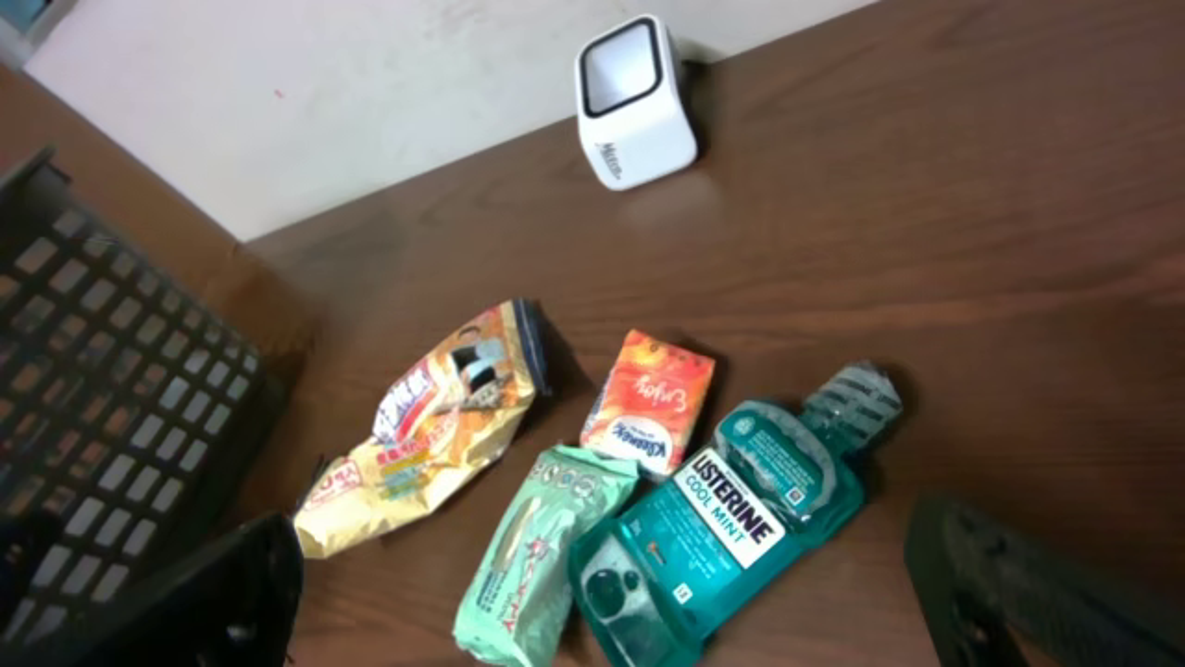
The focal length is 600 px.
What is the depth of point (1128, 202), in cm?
28.8
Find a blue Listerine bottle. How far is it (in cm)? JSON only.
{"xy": [676, 562], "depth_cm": 26.0}
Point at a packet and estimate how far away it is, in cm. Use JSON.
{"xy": [578, 488], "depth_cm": 30.5}
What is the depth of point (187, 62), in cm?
72.9
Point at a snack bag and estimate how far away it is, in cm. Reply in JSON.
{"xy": [454, 406], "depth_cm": 38.6}
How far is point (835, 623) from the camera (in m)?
0.247
